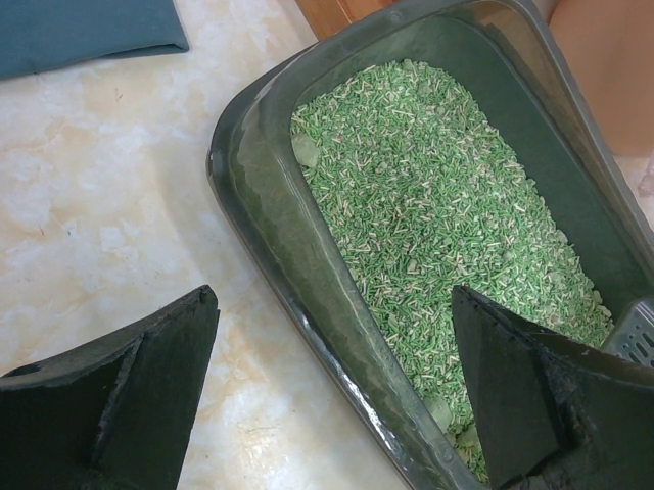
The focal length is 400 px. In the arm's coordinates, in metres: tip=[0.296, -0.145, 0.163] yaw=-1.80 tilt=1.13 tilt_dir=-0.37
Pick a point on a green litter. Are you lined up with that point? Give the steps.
Green litter: pixel (430, 204)
Where the gripper would land if lowered straight down: (296, 313)
Offset right in the picture ≈ 0.106 m
Offset up in the picture ≈ 0.086 m
Picture right, in the arm's axes = (cos(yaw), sin(yaw)) = (cos(-1.80), sin(-1.80)) = (-0.227, -0.974)
Picture up, in the arm's axes = (-sin(yaw), cos(yaw)) = (0.974, -0.227)
Move = offset right · picture right + offset up · picture up = 0.106 · (-0.227, -0.974) + 0.086 · (0.974, -0.227) = (0.060, -0.123) m
Goal = tip + move = (0.296, -0.145) + (0.060, -0.123) = (0.356, -0.268) m
Distance to move = √(0.060² + (-0.123)²) = 0.137 m
Lined up (within 0.02 m)? 0.137 ≥ 0.02, so no
